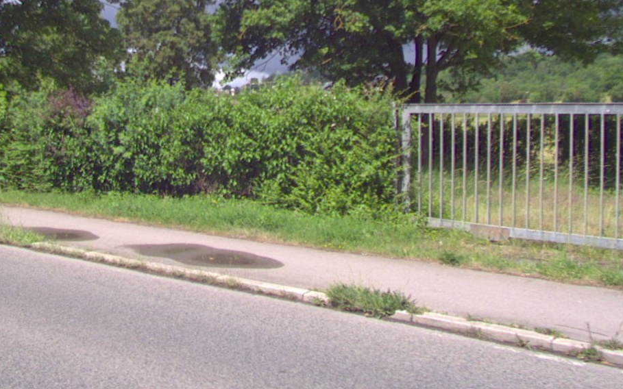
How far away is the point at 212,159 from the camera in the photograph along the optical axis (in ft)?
37.6

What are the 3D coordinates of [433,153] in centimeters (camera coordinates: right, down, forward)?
(165, -57, 1002)

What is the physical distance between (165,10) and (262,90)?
2795 centimetres

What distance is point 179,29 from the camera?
38.7 m

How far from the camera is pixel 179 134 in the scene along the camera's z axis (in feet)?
39.4

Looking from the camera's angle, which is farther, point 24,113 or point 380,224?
point 24,113

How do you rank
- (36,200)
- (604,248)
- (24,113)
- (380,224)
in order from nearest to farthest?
(604,248)
(380,224)
(36,200)
(24,113)

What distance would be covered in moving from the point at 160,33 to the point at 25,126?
24.3 m

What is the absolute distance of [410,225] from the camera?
9.90 m

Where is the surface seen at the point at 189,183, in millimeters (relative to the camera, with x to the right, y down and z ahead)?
(-2122, -164, 11916)

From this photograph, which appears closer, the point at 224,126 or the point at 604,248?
the point at 604,248

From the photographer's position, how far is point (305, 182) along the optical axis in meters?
10.7

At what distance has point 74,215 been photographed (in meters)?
11.2

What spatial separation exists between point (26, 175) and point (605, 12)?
16.1 meters

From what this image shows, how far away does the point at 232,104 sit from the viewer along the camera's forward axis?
1138 cm

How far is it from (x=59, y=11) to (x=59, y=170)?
699 centimetres

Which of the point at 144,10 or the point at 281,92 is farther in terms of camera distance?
the point at 144,10

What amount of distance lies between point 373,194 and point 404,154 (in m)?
0.71

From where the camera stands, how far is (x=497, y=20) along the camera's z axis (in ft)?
49.5

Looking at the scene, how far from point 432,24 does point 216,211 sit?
816 cm

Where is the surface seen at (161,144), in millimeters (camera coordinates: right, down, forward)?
(-2687, -844, 12107)

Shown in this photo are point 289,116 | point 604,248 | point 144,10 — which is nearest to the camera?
point 604,248

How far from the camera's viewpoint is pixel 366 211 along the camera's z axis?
10103 mm
